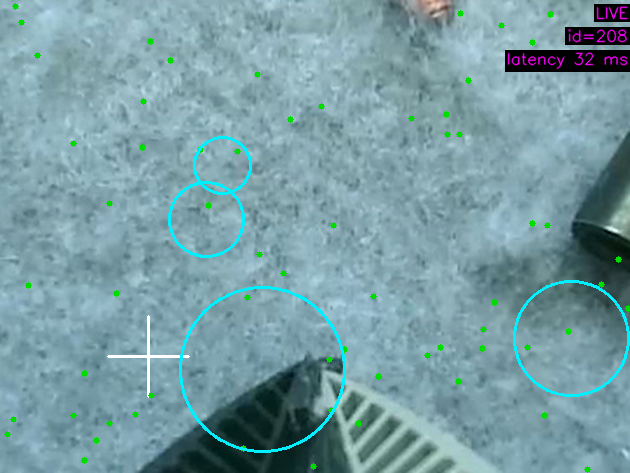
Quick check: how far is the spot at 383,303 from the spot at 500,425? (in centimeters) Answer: 2.9 cm
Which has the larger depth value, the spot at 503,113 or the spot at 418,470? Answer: The spot at 503,113
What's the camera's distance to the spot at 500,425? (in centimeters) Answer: 13.4 cm
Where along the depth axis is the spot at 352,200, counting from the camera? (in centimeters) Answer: 14.3 cm
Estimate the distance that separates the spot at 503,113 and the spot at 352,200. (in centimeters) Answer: 3.2 cm
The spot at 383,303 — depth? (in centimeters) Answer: 13.9 cm
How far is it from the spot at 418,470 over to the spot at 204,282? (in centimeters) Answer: 5.8 cm
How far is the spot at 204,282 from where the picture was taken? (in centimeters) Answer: 14.3 cm
